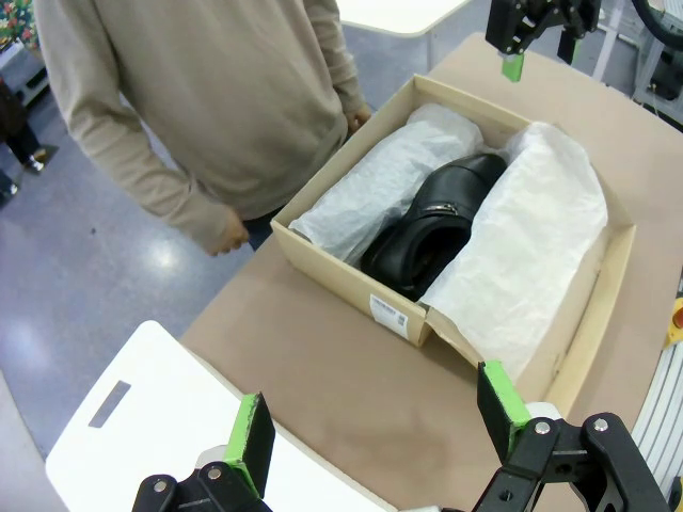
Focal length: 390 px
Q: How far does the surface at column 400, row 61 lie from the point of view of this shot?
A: About 81.9 in.
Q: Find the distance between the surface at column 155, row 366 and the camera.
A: About 16.1 in.
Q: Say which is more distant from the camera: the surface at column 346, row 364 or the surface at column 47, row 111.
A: The surface at column 47, row 111.
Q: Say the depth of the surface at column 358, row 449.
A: About 17.1 in.
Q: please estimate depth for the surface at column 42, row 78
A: About 111.4 in.
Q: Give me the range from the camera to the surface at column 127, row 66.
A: About 16.9 in.
